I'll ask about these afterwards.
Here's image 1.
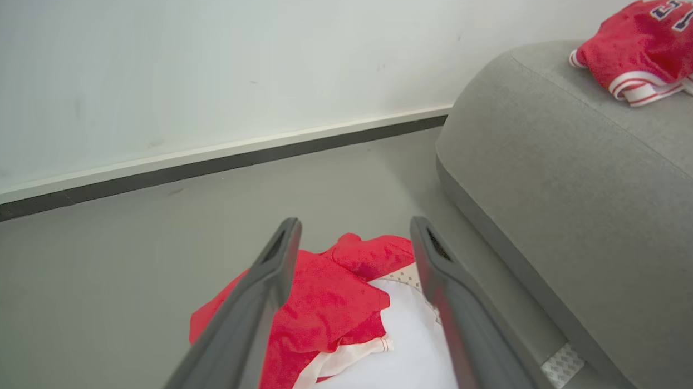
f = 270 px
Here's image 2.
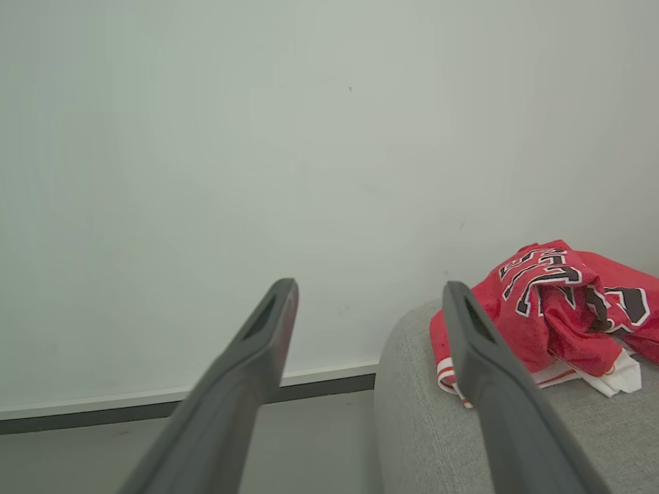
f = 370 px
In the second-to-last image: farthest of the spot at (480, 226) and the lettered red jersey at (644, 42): spot at (480, 226)
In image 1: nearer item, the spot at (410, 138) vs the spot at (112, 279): spot at (112, 279)
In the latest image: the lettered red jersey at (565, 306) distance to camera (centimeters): 25.3
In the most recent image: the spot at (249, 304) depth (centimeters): 70.8
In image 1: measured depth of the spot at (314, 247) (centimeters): 52.7
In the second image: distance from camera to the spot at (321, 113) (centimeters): 59.1
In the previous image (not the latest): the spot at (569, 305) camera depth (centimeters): 38.3
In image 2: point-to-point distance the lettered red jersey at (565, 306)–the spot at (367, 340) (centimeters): 52.4
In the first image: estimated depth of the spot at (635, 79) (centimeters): 30.7
